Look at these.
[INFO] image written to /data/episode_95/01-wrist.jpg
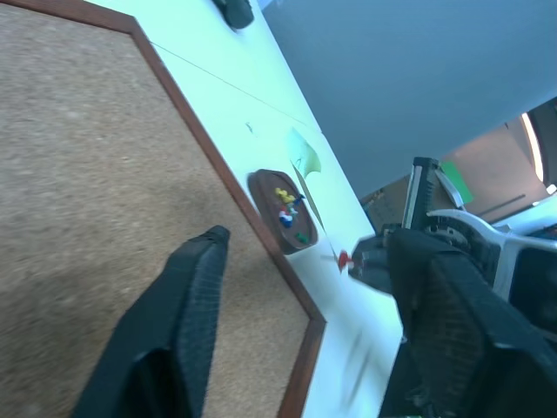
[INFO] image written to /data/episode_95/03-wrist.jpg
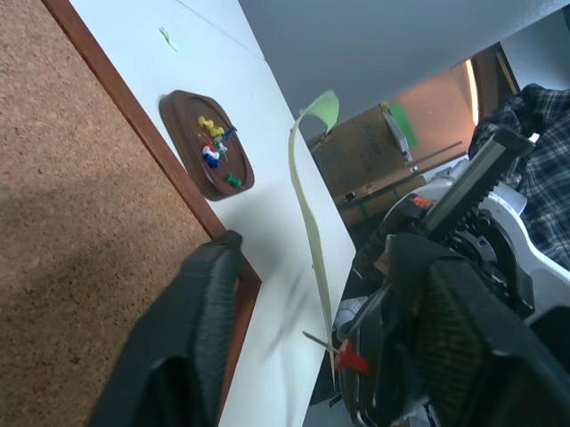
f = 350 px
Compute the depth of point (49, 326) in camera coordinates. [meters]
Roughly 0.116 m from the viewpoint.
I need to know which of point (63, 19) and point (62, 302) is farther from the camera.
Point (63, 19), by depth.
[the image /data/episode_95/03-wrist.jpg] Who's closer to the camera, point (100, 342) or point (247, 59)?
Looks like point (100, 342).
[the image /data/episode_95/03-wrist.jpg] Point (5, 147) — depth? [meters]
Looks like 0.128 m.
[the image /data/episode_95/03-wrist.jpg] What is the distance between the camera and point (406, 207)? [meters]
About 0.140 m.
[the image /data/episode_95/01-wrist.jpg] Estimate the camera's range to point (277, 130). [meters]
The camera is 0.495 m from point (277, 130).
